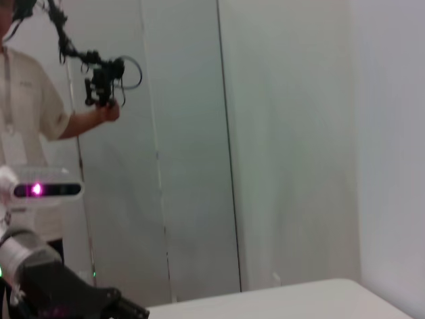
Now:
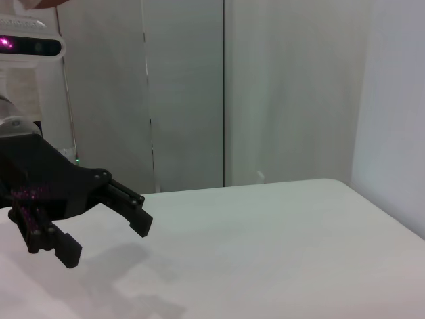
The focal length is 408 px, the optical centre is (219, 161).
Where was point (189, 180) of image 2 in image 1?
[206, 287]
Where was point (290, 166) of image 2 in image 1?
[304, 266]
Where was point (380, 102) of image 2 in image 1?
[374, 202]
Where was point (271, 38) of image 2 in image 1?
[272, 147]
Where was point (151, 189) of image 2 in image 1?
[167, 298]
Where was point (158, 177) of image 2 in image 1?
[174, 285]
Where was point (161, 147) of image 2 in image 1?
[176, 254]
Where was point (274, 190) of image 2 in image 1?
[287, 292]
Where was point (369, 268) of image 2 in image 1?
out of view
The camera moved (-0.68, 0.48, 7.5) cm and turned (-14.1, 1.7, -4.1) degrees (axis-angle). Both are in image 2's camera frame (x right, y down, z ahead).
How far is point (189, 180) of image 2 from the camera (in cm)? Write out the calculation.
In image 1: (206, 287)
Lens distortion: small
With the camera's turn undone = (206, 287) rotated by (14.1, -1.7, 4.1) degrees = (190, 181)
Shift in x = 190 - 189 = 1 px, too small to triangulate
Depth by eye ≈ 201.6 cm
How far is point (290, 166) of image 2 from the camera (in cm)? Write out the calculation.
In image 1: (304, 266)
Lens distortion: small
With the camera's turn undone = (304, 266) rotated by (14.1, -1.7, 4.1) degrees = (285, 168)
Shift in x = 285 - 290 = -5 px, too small to triangulate
Depth by eye ≈ 119.7 cm
